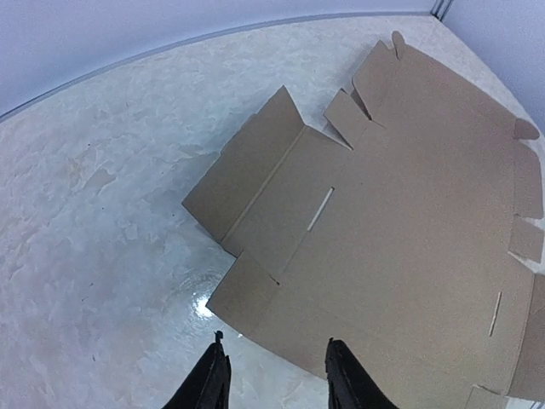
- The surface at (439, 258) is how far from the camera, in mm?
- 302 mm
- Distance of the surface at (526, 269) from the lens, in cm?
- 30.8 cm
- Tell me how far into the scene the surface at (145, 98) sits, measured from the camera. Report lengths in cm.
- 35.5 cm
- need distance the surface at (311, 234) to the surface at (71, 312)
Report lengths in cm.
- 25.7 cm
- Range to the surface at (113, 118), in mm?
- 338 mm
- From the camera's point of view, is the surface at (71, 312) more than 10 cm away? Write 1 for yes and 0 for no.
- 1
